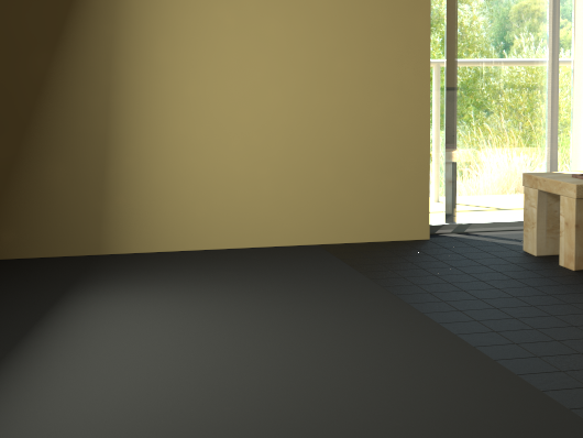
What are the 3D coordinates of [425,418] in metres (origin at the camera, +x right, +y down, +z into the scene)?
(0.36, 0.53, 2.68)

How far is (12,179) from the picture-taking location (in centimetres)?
480

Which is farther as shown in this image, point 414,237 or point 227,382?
point 414,237

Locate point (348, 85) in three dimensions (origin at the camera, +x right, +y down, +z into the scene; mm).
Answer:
(301, -709, 5142)

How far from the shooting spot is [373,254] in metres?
4.95

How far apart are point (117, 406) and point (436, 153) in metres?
3.16

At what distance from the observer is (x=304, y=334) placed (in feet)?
11.5

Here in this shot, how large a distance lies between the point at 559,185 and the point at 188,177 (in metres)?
1.83

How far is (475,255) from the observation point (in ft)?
16.1

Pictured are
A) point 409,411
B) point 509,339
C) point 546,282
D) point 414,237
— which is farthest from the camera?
point 414,237

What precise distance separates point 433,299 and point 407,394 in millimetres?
1171

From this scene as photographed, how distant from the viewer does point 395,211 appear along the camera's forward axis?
531cm

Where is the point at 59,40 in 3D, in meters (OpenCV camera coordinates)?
(-1.15, -0.88, 4.75)

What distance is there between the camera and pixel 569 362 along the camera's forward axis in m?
3.17

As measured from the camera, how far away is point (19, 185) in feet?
15.8

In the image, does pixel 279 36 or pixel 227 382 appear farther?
pixel 279 36

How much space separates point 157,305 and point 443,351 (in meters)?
1.21

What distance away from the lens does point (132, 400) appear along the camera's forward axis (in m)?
2.82

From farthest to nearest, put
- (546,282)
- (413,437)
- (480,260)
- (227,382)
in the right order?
(480,260), (546,282), (227,382), (413,437)

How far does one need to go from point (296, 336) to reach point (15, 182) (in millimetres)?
2003

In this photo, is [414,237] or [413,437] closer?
[413,437]

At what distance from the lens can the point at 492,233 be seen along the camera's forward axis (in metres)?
5.56

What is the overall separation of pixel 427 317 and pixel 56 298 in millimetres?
1506
